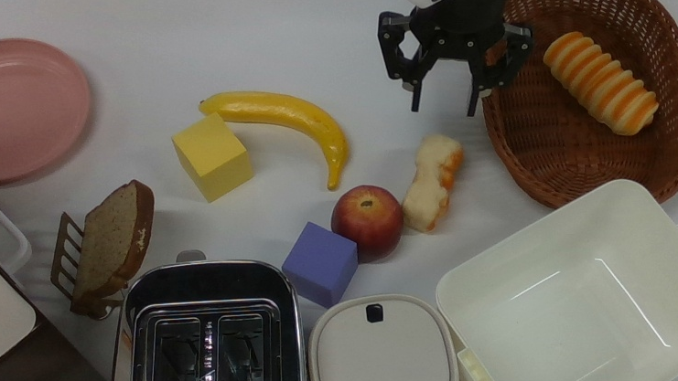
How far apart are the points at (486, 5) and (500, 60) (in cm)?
10.6
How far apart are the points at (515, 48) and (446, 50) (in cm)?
6.1
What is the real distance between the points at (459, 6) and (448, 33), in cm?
5.5
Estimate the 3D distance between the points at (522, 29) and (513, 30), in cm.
1.1
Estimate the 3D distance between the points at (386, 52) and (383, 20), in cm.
2.9
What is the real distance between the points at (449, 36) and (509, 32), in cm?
5.3
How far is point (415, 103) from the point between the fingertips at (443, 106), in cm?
3.2
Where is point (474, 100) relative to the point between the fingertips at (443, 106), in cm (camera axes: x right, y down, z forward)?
2.8, -0.2, -2.4
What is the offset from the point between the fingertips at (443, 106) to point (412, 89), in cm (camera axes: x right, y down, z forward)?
-3.2, -1.2, -2.5
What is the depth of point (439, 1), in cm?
66.9
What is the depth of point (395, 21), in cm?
72.3
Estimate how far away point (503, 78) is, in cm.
75.8
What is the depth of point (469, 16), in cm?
67.2
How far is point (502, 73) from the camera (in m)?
0.753
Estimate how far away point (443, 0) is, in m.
0.665
